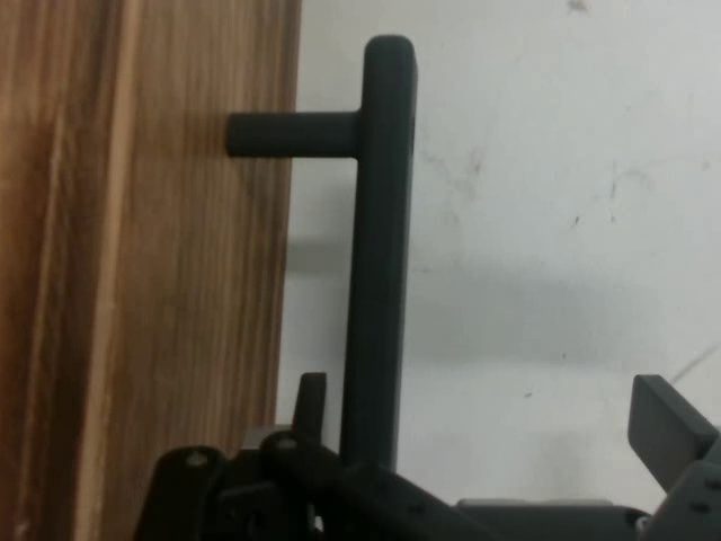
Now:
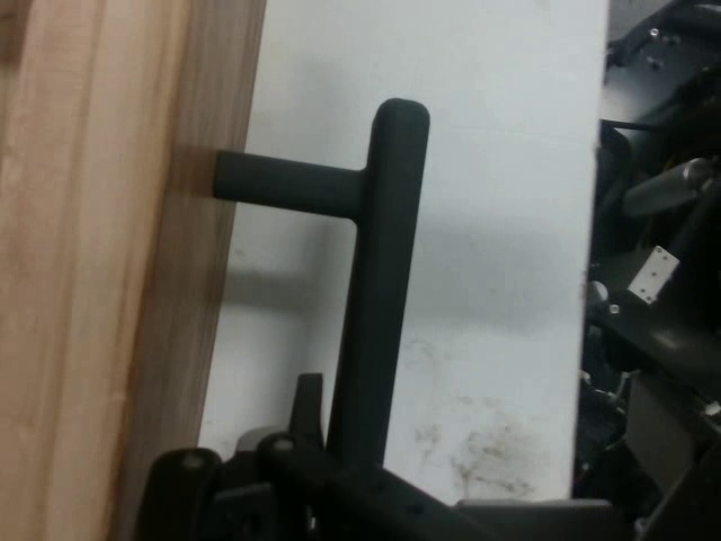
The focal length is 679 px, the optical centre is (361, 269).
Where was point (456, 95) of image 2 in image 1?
out of view
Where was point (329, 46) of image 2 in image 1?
out of view
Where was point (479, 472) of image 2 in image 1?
out of view
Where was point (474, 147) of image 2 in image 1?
out of view
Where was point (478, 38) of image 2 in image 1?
out of view
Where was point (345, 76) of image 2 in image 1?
out of view
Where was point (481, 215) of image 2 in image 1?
out of view
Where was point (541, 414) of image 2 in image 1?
out of view
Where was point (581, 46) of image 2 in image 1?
out of view
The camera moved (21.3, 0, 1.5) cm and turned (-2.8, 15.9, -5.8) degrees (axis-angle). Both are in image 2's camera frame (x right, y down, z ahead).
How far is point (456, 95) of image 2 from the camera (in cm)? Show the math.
In image 1: out of view, so can't triangulate
Depth ≈ 26.6 cm
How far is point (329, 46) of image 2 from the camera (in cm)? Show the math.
In image 1: out of view, so can't triangulate
Depth ≈ 26.4 cm
